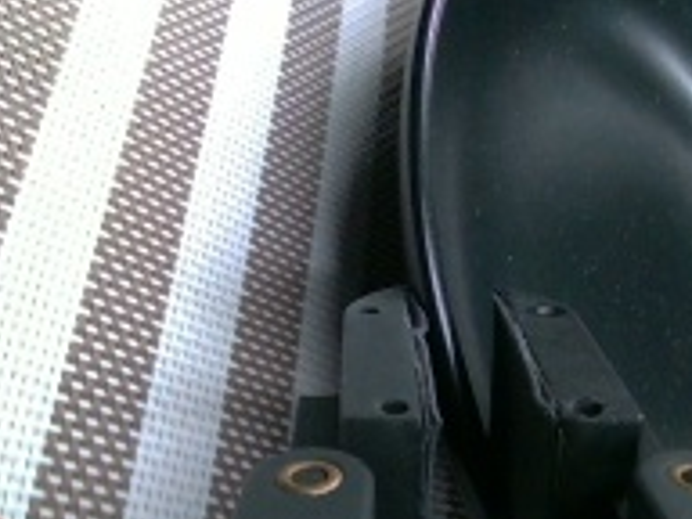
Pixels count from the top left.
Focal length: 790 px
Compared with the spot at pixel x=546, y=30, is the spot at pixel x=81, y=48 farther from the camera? no
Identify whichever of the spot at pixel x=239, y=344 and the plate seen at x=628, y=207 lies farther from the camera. the plate seen at x=628, y=207
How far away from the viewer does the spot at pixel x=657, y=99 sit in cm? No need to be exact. 22cm
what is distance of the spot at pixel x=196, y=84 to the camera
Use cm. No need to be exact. 13cm
